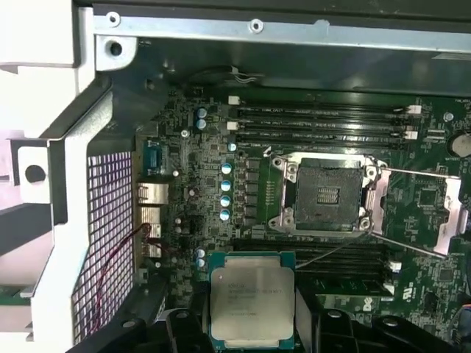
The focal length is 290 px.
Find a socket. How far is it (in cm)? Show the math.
Position in the image: (327, 194)
Edge pixels: (280, 193), (383, 197)
Apparent span = sqrt((383 - 280)^2 + (197 - 193)^2) = 103 px
Physical span ≈ 8.8 cm
Distance from the camera = focal length * physical span / apparent span = 290 * 8.8 / 103 = 24.8 cm
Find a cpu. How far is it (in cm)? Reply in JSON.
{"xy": [252, 298], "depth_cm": 14.9}
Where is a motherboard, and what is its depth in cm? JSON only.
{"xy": [214, 147], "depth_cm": 25.7}
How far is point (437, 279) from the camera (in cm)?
27.6
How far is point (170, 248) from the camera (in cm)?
26.8
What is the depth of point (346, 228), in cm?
26.7
